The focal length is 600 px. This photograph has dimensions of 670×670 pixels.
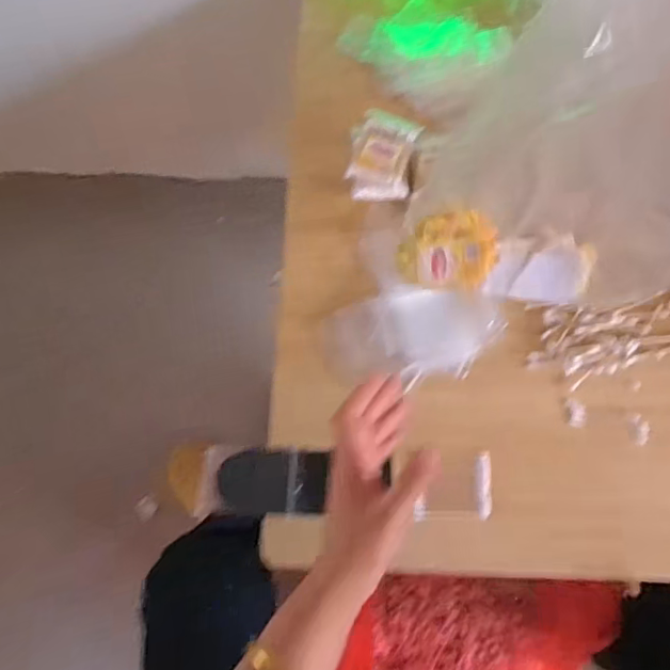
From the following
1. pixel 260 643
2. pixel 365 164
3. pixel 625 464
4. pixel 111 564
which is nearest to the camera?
pixel 260 643

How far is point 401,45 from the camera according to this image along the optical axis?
0.756m

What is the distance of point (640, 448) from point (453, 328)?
0.214 m

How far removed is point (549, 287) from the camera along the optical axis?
399mm

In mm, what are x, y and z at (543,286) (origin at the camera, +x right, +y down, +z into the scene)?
(138, -32, 399)

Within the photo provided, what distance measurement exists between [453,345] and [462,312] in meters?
0.036

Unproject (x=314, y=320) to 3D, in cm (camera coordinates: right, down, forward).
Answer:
(-2.2, -1.6, 65.2)

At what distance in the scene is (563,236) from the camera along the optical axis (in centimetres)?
37.9

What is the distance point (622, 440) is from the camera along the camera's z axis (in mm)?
592

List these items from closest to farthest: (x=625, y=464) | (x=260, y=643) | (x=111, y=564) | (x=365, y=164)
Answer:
(x=260, y=643) → (x=625, y=464) → (x=365, y=164) → (x=111, y=564)

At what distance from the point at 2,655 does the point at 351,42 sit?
2.929ft

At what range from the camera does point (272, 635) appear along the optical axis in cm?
39.7

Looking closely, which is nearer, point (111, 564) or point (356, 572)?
point (356, 572)

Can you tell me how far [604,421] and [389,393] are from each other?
0.816 ft

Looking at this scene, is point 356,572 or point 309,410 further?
point 309,410

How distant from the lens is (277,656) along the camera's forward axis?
1.272 feet

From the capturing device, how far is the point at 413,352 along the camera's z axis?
62.3 cm

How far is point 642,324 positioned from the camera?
630mm

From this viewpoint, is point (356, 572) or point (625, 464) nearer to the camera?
point (356, 572)

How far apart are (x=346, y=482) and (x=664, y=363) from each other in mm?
381

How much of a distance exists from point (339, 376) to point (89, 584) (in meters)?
0.546

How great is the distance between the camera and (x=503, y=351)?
2.029 feet

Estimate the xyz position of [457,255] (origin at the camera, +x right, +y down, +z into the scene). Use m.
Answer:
(0.076, -0.049, 0.376)
